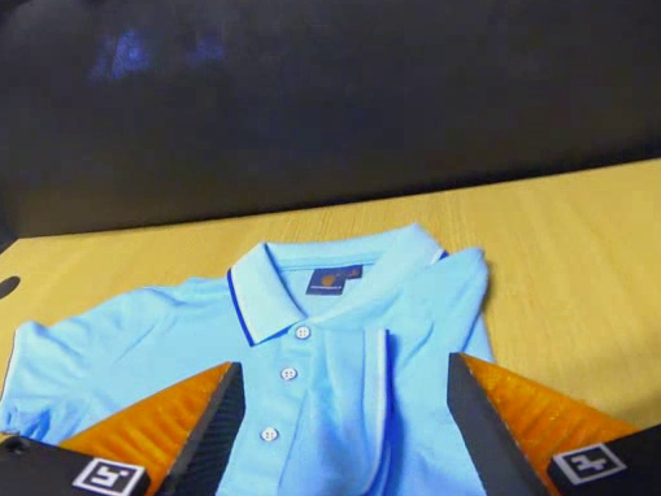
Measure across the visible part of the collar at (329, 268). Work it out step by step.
Real span ≈ 15.6 cm
Opposite edges: (234, 303), (426, 233)
Span in the image = √((426 - 234)² + (303 - 233)²) = 204 px
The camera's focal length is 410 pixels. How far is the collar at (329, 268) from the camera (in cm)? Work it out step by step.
Depth = focal length × real span / span in the image = 410 × 15.6 / 204 = 31.4 cm
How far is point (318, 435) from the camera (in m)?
0.177
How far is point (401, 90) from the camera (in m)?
0.330
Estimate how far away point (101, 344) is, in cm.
28.2
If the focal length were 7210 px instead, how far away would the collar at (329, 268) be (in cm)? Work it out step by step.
Depth = focal length × real span / span in the image = 7210 × 15.6 / 204 = 551.4 cm
